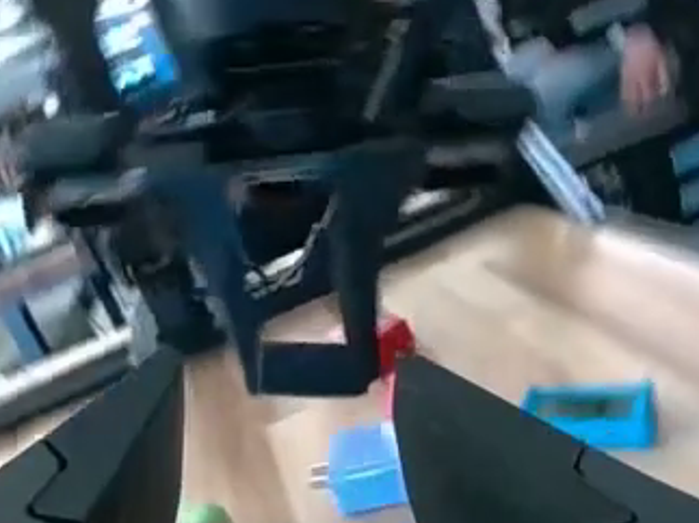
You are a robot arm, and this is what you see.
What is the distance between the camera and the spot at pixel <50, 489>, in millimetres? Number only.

61

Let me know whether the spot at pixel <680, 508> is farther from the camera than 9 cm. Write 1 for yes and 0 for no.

0

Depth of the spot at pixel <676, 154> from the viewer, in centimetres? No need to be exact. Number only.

80

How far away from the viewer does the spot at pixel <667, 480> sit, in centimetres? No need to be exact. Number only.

33

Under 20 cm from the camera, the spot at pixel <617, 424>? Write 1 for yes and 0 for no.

0

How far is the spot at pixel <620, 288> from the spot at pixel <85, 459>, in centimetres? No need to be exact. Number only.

47

